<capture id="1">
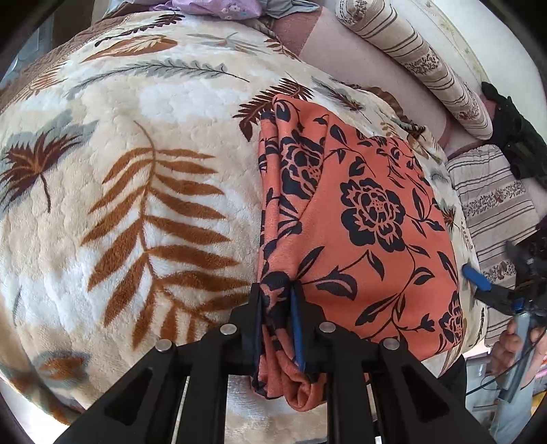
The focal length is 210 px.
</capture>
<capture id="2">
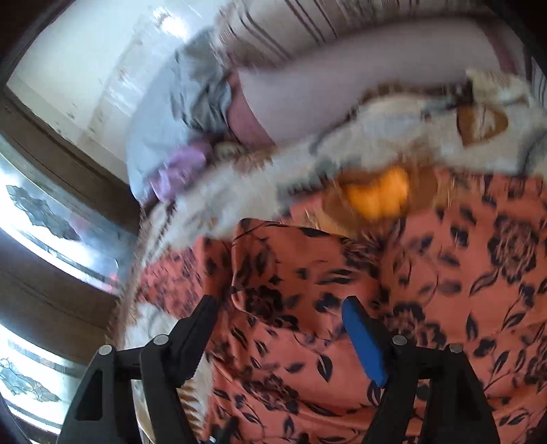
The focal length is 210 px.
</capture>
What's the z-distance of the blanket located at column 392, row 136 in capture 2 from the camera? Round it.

approx. 26 cm

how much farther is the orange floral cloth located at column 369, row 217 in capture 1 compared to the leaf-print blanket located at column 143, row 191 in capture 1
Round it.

approx. 3 cm

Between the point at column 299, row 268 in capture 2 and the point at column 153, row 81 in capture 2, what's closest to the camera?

the point at column 299, row 268 in capture 2

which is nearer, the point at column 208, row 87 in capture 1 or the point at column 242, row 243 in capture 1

the point at column 242, row 243 in capture 1

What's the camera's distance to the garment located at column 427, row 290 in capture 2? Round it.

approx. 15 cm

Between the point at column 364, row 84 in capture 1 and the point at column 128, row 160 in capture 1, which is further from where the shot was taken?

the point at column 364, row 84 in capture 1

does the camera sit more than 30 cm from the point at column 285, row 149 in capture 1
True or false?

false

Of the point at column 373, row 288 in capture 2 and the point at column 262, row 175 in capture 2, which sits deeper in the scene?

the point at column 262, row 175 in capture 2

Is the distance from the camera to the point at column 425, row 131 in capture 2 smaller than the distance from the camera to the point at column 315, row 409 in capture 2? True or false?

false

